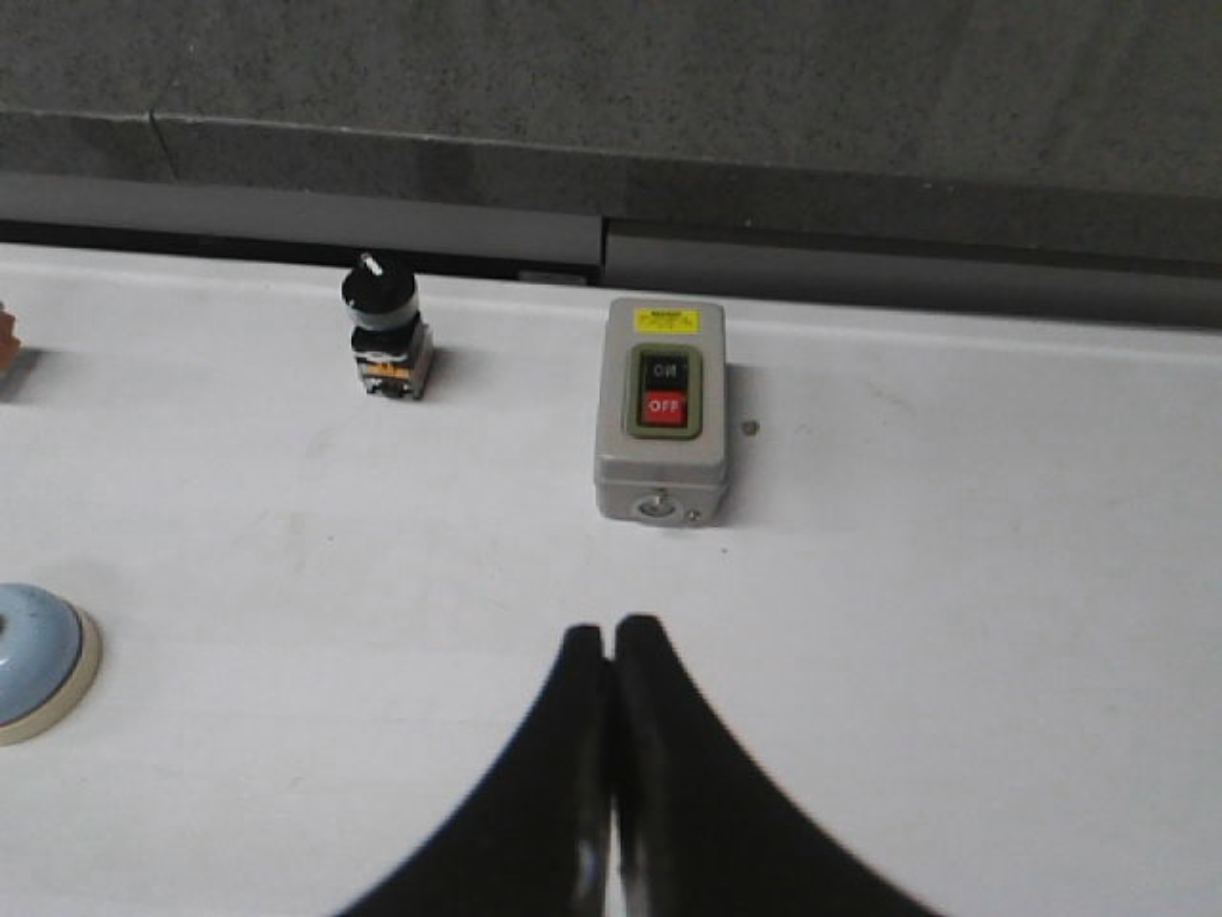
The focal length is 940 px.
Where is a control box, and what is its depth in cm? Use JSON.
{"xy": [659, 440], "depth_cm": 40.9}
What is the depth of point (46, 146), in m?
0.480
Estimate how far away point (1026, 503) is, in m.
0.454
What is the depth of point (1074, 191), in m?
0.449
